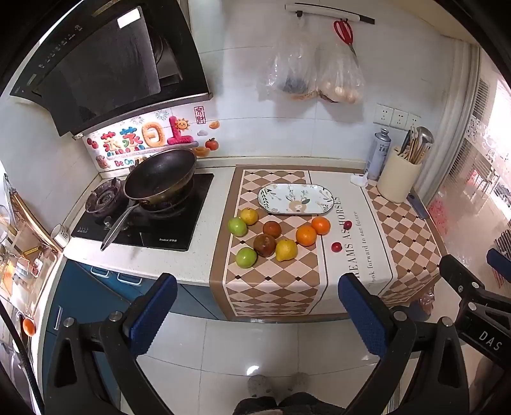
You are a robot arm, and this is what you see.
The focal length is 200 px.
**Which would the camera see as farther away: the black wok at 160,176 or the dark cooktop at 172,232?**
The black wok.

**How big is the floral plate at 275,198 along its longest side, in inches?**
10.9 in.

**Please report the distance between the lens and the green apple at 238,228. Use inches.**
23.0 in.

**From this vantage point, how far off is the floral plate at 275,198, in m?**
0.714 m.

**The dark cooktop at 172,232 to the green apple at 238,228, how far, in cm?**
24.0 cm.

